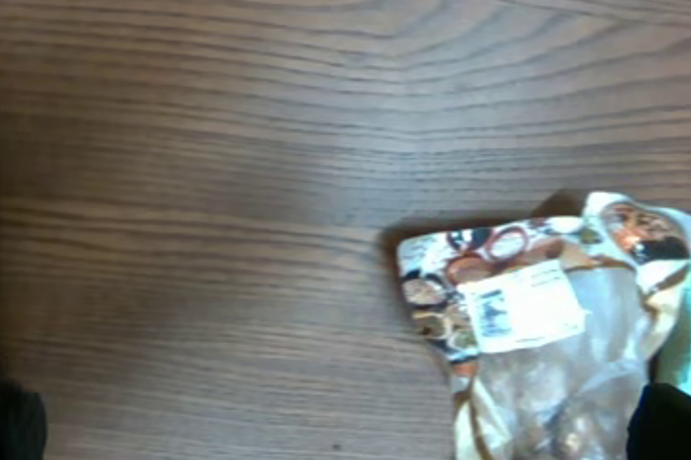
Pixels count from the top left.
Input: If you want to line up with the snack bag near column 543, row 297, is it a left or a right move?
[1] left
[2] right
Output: [2] right
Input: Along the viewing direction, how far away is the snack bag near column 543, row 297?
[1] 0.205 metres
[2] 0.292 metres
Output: [2] 0.292 metres
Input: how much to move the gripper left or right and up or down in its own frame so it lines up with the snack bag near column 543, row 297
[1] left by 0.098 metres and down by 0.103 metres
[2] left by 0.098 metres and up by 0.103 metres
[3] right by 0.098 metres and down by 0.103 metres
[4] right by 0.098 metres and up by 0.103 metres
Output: [3] right by 0.098 metres and down by 0.103 metres
